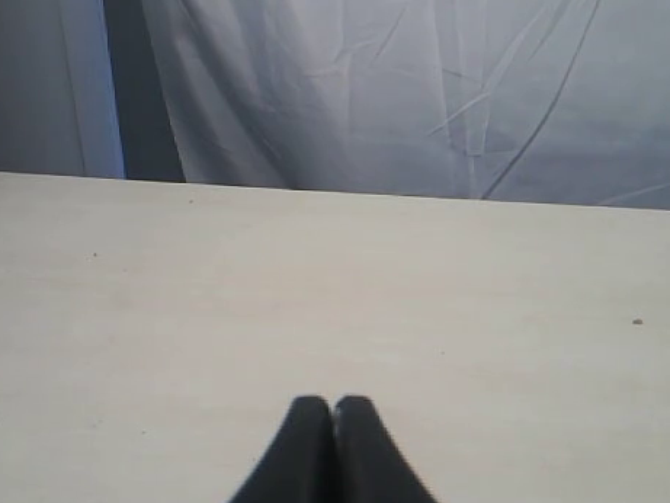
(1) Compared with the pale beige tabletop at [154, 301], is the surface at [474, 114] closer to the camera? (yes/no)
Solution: No
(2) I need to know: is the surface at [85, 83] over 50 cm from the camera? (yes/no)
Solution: Yes
